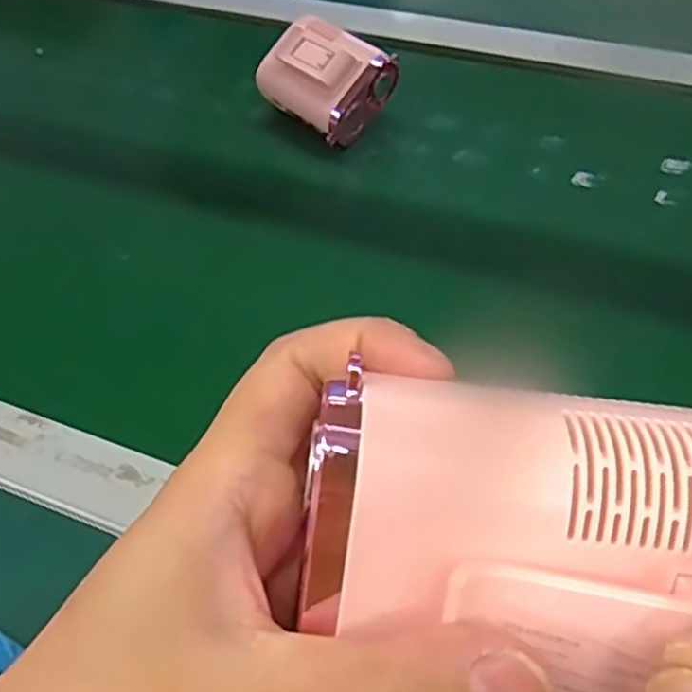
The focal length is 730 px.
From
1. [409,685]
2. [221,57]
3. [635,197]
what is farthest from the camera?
[221,57]

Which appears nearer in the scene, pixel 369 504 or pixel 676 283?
pixel 369 504

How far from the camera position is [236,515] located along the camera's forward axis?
0.439 feet

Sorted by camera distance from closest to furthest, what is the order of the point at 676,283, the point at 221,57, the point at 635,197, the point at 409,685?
the point at 409,685 → the point at 676,283 → the point at 635,197 → the point at 221,57

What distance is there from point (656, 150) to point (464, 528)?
0.46 m

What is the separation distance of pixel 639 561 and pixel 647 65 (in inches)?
21.39

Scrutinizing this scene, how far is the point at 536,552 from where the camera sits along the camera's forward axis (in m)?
0.12

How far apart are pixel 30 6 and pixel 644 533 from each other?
0.72m

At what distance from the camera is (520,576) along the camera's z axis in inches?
4.60

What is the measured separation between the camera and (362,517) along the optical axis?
4.75 inches

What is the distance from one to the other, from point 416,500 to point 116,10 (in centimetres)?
67.2

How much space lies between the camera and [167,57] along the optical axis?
61.3cm

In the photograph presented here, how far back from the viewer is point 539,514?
0.12m

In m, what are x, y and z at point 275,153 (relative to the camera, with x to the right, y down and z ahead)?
(-0.051, -0.140, 0.533)

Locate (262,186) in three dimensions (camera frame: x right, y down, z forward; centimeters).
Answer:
(-5.9, -11.4, 52.2)

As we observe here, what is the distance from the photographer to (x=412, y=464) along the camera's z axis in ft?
0.40

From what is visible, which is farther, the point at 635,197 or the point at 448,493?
the point at 635,197

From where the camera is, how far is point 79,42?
646mm

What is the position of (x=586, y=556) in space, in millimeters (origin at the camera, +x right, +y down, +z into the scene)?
(40, 35, 121)

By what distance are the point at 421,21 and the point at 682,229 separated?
296 mm

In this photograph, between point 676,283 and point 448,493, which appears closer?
point 448,493

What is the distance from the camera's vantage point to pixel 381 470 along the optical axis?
0.12m

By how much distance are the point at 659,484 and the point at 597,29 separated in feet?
2.39
